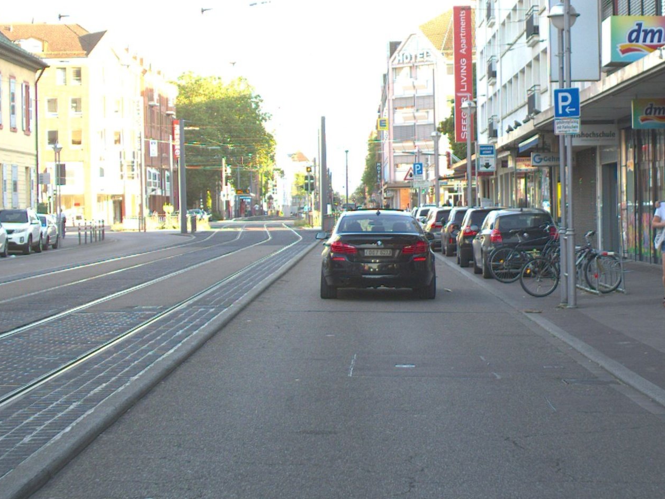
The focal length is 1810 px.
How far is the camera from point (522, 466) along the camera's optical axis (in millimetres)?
10644

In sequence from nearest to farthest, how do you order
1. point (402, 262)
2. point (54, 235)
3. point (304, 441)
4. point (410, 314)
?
point (304, 441) → point (410, 314) → point (402, 262) → point (54, 235)

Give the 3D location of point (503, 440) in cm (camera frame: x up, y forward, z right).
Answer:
(-124, 1188, 112)

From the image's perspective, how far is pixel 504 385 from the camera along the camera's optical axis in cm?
1557

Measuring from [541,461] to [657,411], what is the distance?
10.0 ft

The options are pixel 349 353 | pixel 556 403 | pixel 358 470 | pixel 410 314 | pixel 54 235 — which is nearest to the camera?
pixel 358 470

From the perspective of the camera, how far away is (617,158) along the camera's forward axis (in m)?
48.5

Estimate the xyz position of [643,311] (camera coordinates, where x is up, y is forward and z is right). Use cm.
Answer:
(-85, 2493, 429)

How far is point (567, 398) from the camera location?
578 inches

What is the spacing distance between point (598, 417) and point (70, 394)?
403cm

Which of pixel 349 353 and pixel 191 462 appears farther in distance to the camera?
pixel 349 353

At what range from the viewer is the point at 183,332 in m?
20.5

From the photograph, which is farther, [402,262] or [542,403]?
[402,262]

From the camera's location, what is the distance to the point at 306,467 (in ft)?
34.9

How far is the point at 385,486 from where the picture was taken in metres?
10.0

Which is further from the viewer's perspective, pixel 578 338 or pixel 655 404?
pixel 578 338

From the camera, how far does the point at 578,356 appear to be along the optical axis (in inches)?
742

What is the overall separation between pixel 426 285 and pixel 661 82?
5.85 meters

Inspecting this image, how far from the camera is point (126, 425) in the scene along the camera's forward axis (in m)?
12.4

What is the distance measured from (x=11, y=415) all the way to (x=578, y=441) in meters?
3.98

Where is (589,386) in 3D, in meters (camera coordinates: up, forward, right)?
(-1.18, 15.72, 2.23)

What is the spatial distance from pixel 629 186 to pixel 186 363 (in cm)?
3274

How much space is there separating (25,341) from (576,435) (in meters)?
9.16
